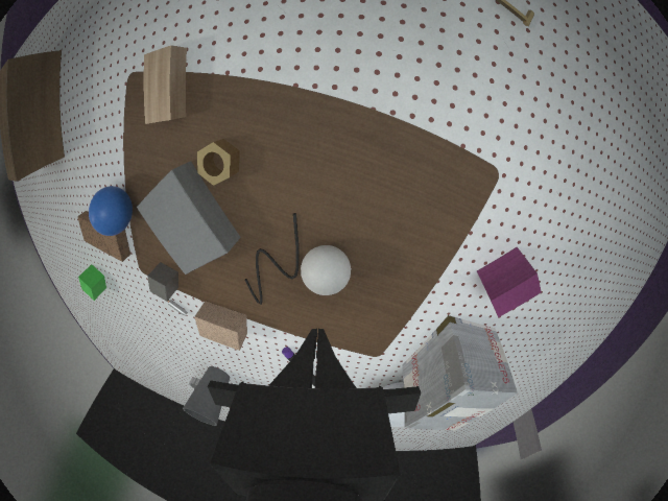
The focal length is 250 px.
Distance from camera to the ball at x=326, y=270: does it exceed 400 mm?
No
Estimate the distance from the camera to the cube at x=163, y=281. Report lengths in mm. A rough figure will do.
253
If you measured from the camera, how much farther would the box at x=188, y=219 be than the surface at x=340, y=6? Report lengths in mm. A rough figure will do.
76
Quick one: depth of the surface at x=247, y=84? Report lengths in mm. A rough figure will do.
156
How far do you reckon the box at x=188, y=219 is from the cube at x=163, y=281? Report lengths in mm. A rough figure will do.
116
I need to know if the nut at x=209, y=163 is closer than 100 mm to the camera.
No
Find the distance between the block at x=509, y=281 and the camera. Report lengths in mm. A rough figure will do.
182
